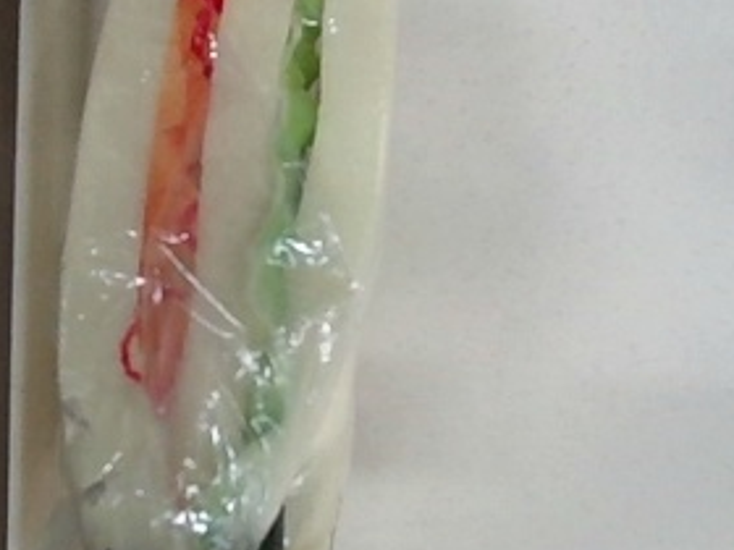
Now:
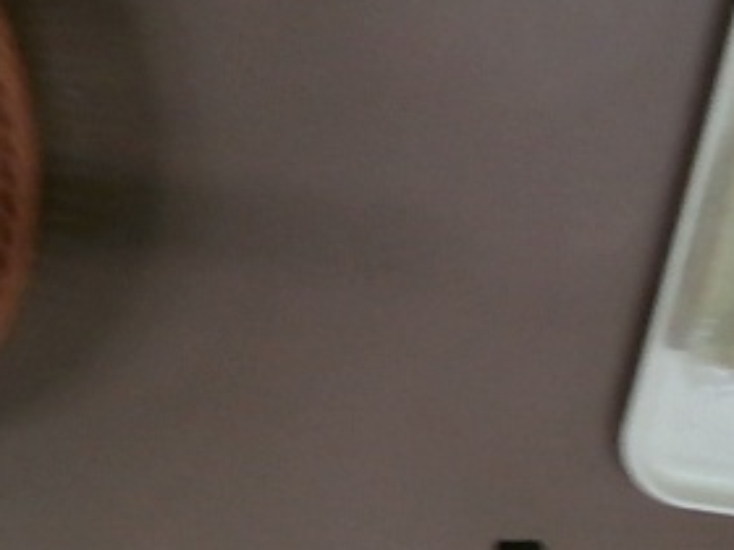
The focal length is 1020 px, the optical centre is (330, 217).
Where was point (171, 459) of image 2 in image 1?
out of view
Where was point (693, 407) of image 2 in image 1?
out of view
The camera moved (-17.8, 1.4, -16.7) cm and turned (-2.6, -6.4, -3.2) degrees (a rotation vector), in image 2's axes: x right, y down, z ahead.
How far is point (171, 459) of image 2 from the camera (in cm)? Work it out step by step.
Match in image 1: out of view, so can't triangulate
Depth by eye ≈ 45.9 cm
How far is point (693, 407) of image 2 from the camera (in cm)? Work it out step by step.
Match in image 1: out of view, so can't triangulate
Depth by eye ≈ 42.5 cm
